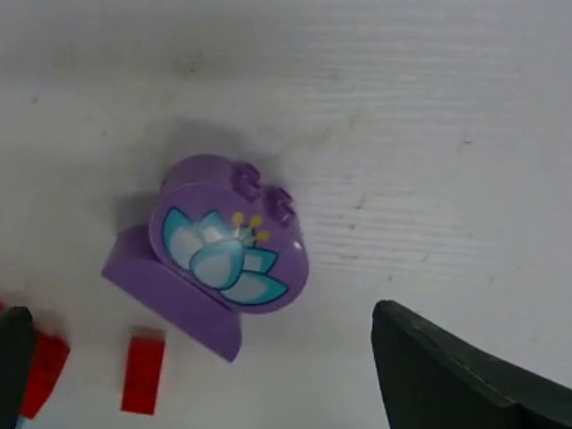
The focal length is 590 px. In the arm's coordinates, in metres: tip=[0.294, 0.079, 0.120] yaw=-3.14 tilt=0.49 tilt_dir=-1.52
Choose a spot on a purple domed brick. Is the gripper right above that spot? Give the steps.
Purple domed brick: pixel (227, 250)
Where the gripper would land: (211, 225)
Offset right in the image: about 0.005 m
Offset up in the image: about -0.010 m
Image right, in the arm's axes = (cos(yaw), sin(yaw)) = (cos(-3.14), sin(-3.14)) = (-1.000, -0.002)
Image up, in the arm's axes = (-sin(yaw), cos(yaw)) = (0.002, -1.000)
Move = offset right * image right + offset up * image up = 0.005 * (-1.000, -0.002) + (-0.010) * (0.002, -1.000) = (-0.005, 0.010) m
Goal = tip + move = (0.294, 0.079) + (-0.005, 0.010) = (0.289, 0.089) m
Length of the move = sqrt((-0.005)^2 + 0.010^2) = 0.011 m
Lined up (within 0.02 m)? 0.011 < 0.02, so yes
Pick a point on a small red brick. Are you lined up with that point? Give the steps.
Small red brick: pixel (142, 371)
Where the gripper would land: (211, 225)
Offset right in the image: about -0.034 m
Offset up in the image: about -0.079 m
Image right, in the arm's axes = (cos(yaw), sin(yaw)) = (cos(-3.14), sin(-3.14)) = (-1.000, -0.002)
Image up, in the arm's axes = (-sin(yaw), cos(yaw)) = (0.002, -1.000)
Move = offset right * image right + offset up * image up = -0.034 * (-1.000, -0.002) + (-0.079) * (0.002, -1.000) = (0.034, 0.079) m
Goal = tip + move = (0.294, 0.079) + (0.034, 0.079) = (0.328, 0.158) m
Length of the move = sqrt(0.034^2 + 0.079^2) = 0.086 m
Lined up (within 0.02 m)? 0.086 >= 0.02, so no
